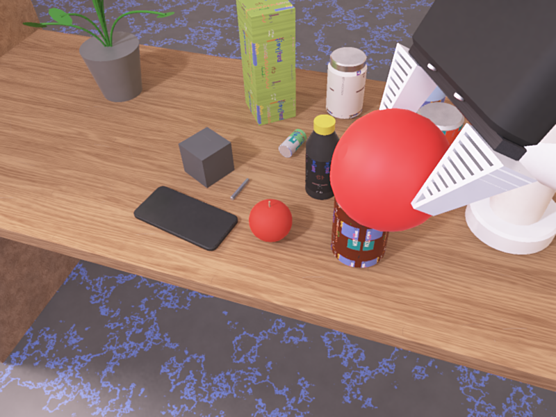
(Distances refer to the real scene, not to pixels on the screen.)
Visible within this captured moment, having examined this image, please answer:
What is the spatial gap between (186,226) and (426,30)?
531 millimetres

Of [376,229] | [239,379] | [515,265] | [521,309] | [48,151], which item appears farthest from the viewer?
[239,379]

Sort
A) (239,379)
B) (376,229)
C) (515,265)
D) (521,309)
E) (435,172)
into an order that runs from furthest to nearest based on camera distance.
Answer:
(239,379) → (515,265) → (521,309) → (376,229) → (435,172)

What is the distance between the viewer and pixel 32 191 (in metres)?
0.801

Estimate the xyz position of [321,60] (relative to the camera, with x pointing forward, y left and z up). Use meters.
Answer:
(2.301, -0.203, 0.692)

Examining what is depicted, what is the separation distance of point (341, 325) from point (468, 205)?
26.8 centimetres

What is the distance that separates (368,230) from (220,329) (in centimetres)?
85.4

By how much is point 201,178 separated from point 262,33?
0.249 metres

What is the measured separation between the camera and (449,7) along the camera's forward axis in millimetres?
243

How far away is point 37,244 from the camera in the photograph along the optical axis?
75.0cm

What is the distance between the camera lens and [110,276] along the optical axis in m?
1.497

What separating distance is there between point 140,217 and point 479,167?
618 mm

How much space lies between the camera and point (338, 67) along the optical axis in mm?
829

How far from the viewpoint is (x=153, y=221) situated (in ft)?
2.418

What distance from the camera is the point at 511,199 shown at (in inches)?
25.71

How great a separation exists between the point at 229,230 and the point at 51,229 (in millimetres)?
272

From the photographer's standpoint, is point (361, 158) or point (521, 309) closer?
point (361, 158)

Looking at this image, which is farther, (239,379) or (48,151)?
(239,379)

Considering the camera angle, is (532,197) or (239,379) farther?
(239,379)

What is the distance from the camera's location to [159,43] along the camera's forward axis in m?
2.459

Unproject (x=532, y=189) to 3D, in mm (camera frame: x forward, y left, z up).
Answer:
(626, -324, 24)

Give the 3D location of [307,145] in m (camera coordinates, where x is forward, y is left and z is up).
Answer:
(0.712, -0.043, 0.091)

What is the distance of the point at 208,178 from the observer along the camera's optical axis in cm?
78.3
